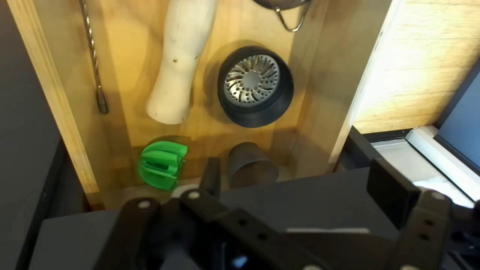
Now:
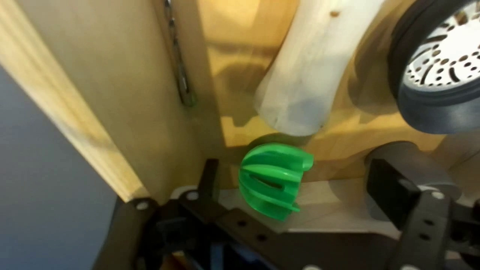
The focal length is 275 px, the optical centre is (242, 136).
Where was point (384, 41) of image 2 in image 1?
[216, 78]
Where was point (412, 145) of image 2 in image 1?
[254, 145]
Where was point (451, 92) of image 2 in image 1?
[256, 106]
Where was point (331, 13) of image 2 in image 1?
[173, 60]
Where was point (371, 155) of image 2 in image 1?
[231, 152]
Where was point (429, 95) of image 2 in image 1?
[245, 108]
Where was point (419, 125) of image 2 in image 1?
[238, 121]
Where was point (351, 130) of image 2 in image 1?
[213, 134]
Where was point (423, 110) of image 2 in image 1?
[241, 114]
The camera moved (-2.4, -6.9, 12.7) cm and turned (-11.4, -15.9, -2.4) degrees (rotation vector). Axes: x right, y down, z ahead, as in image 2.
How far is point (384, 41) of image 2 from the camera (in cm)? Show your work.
Match in image 1: (216, 78)
Lens distortion: small
Without the rotation = (216, 78) rotated by (11.4, 15.9, 2.4) degrees = (298, 16)
Disparity in x = 298 - 384 = -86 px
Pixels from centre = 298 - 242 = 56 px
Depth = (focal length · move right - pixels from centre · move ahead) / disparity = (275 · (-2.4) - 56 · 12.7) / (-86) = (-660 - 711.2) / (-86) = -1371.2 / (-86) = 15.9 cm
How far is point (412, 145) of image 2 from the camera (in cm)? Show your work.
Match in image 1: (254, 145)
Lens distortion: small
Without the rotation = (254, 145) rotated by (11.4, 15.9, 2.4) degrees = (335, 91)
Disparity in x = 335 - 412 = -77 px
Pixels from centre = 335 - 242 = 93 px
Depth = (focal length · move right - pixels from centre · move ahead) / disparity = (275 · (-2.4) - 93 · 12.7) / (-77) = (-660 - 1181.1) / (-77) = -1841.1 / (-77) = 23.9 cm
